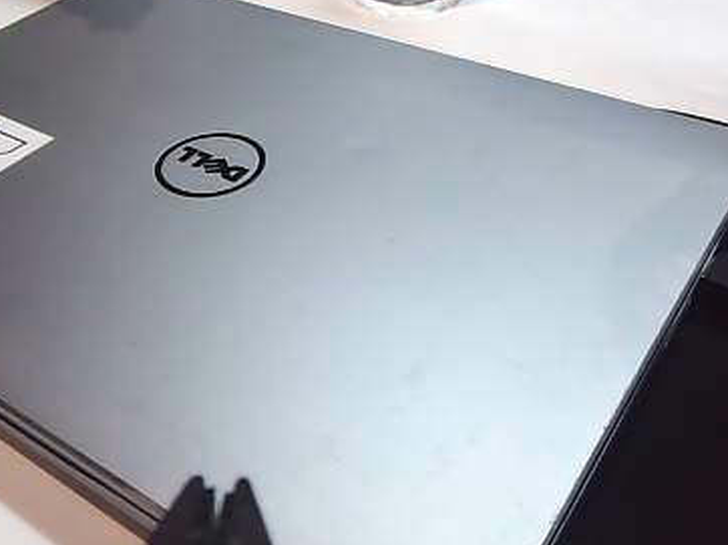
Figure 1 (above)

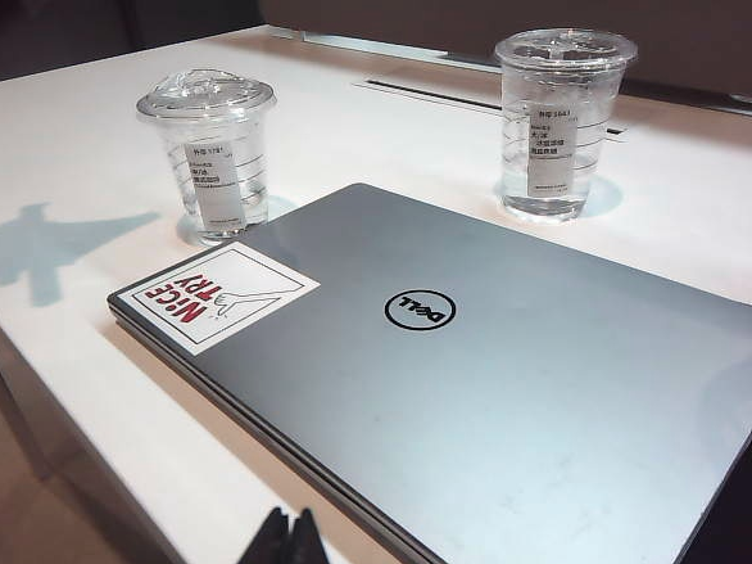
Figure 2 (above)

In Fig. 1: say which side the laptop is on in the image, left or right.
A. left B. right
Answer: A
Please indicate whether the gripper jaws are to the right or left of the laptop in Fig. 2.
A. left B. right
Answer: A
